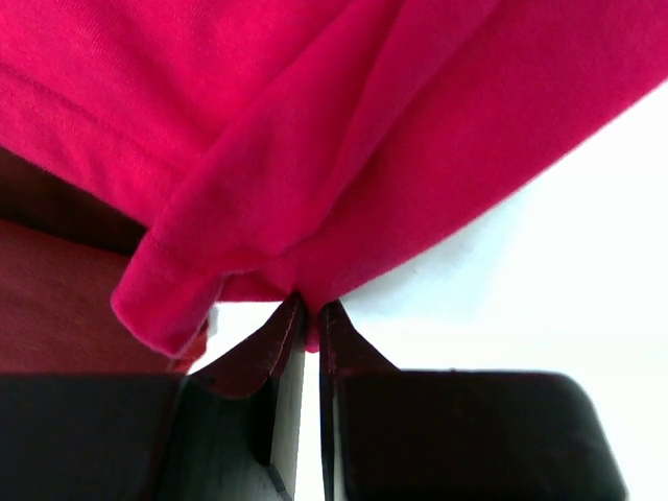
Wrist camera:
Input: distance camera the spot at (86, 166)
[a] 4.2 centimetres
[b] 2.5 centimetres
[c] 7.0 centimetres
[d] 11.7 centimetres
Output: [d] 11.7 centimetres
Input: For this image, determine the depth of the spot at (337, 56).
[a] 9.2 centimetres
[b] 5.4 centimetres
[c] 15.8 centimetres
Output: [a] 9.2 centimetres
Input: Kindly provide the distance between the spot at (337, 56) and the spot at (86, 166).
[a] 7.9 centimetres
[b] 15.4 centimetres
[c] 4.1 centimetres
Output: [a] 7.9 centimetres
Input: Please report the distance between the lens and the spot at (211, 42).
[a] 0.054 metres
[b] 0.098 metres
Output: [b] 0.098 metres
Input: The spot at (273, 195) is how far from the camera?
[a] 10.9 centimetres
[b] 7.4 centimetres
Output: [a] 10.9 centimetres
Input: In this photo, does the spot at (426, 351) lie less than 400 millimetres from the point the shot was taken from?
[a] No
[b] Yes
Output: [b] Yes
